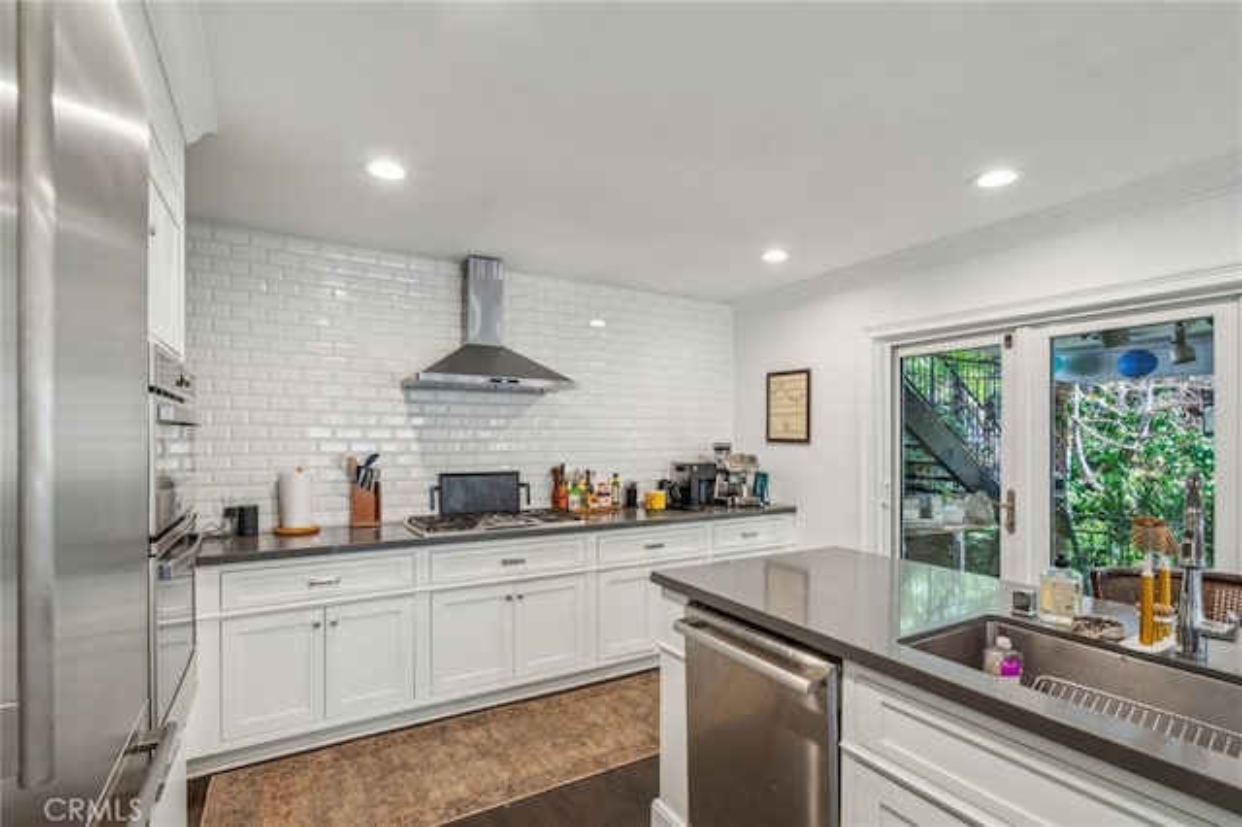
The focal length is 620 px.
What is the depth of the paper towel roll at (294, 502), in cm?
299.0
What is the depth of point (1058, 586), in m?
1.58
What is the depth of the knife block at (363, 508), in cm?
321.9
